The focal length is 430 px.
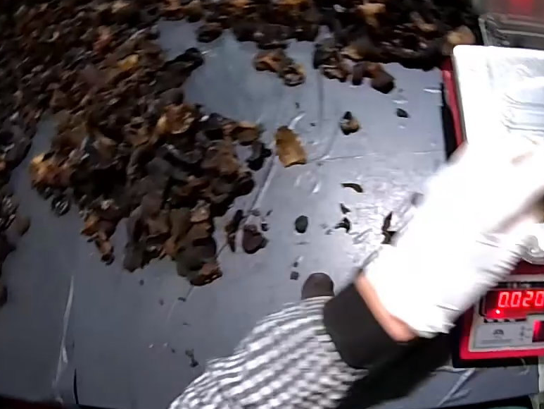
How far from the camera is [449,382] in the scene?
0.391m

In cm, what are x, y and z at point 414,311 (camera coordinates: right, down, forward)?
(8.4, 6.3, 24.2)

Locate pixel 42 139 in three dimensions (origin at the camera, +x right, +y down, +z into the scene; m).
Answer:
(-0.360, -0.107, 0.607)

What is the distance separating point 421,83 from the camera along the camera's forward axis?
1.643 ft

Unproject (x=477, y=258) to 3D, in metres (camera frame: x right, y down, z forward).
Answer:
(0.119, 0.030, 0.228)

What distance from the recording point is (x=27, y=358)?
498mm

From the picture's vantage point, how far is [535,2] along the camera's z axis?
1.544ft

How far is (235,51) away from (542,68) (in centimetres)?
39.6

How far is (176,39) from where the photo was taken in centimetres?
61.4

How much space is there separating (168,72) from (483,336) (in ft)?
1.659

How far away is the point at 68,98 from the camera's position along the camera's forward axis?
0.575 meters

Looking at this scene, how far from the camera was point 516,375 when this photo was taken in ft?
1.230

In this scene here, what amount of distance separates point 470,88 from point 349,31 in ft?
0.660

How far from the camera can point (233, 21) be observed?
1.861 ft

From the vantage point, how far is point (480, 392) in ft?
1.257
